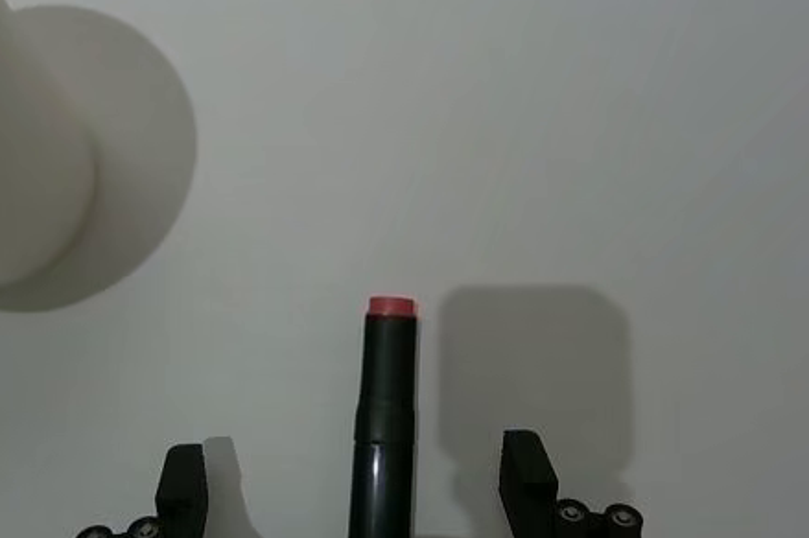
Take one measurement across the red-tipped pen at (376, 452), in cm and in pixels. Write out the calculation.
Actual size: about 1.4 cm
Endpoints: (354, 451), (413, 454)
Apparent size = sqrt((413 - 354)^2 + (454 - 451)^2) = 59 px
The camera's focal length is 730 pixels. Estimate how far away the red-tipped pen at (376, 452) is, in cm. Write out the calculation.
Distance from the camera = focal length * actual size / apparent size = 730 * 1.4 / 59 = 17.3 cm
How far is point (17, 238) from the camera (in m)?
0.18
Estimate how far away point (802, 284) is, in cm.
20.1
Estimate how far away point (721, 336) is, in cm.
19.8
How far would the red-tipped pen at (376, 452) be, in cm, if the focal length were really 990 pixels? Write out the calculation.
Distance from the camera = focal length * actual size / apparent size = 990 * 1.4 / 59 = 23.5 cm
